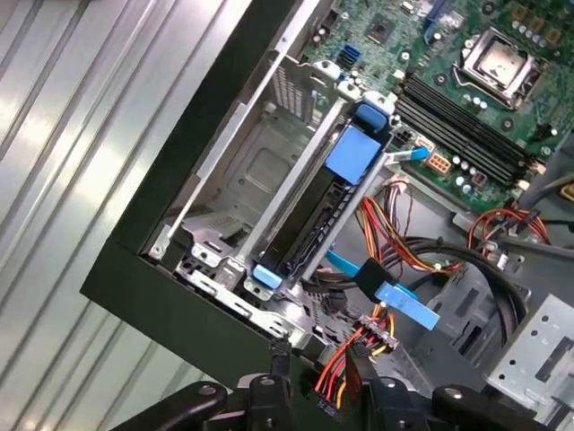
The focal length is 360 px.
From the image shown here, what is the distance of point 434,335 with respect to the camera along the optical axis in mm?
338

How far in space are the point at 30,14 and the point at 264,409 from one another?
0.45 m

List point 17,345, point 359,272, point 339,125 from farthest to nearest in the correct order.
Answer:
point 17,345 > point 339,125 > point 359,272

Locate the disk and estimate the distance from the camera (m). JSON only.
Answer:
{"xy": [309, 224], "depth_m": 0.207}

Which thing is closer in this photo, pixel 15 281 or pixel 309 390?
pixel 309 390

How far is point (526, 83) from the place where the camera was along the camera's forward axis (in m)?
0.33

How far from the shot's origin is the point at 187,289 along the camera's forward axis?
192 millimetres

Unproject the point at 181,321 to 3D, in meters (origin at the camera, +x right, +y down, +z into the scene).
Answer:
(-0.058, 0.055, 0.193)

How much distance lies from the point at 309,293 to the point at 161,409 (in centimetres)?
22.6

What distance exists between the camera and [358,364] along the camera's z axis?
0.434 ft

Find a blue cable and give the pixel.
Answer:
[395,297]

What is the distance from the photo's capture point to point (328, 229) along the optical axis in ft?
0.71

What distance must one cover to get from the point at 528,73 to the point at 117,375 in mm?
515

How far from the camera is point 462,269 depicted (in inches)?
11.94

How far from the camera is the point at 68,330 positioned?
1.254 ft

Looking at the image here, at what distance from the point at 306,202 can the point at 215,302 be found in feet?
0.25

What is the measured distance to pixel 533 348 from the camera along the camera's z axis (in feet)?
0.66

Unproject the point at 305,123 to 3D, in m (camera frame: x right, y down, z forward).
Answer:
(0.018, -0.092, 0.339)

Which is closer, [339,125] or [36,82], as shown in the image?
[339,125]
